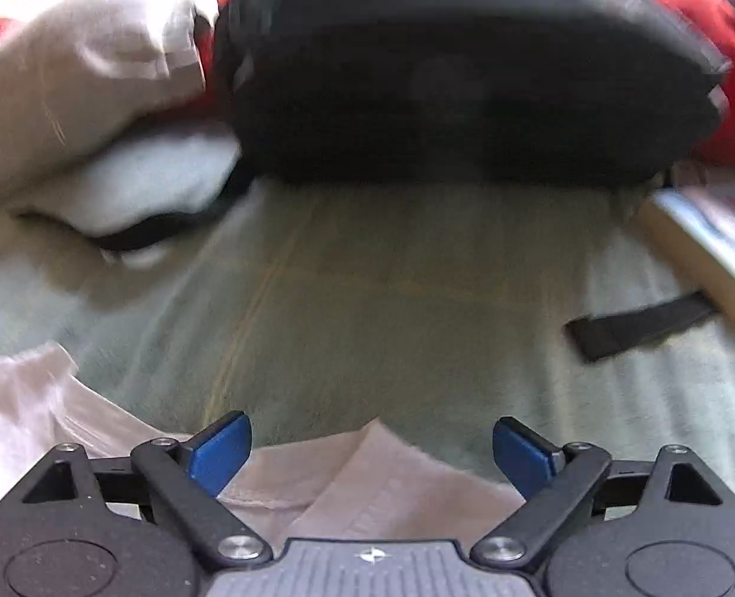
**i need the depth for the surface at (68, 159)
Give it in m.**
Estimated at 0.334 meters.

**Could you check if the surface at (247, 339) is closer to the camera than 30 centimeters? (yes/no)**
yes

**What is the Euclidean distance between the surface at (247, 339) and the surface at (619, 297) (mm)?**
About 206 millimeters, straight-line.

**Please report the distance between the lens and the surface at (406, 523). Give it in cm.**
Somewhere near 13.5 centimeters.

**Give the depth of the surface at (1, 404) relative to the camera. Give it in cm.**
16.3 centimeters or so.

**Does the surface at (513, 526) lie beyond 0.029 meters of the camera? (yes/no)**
yes

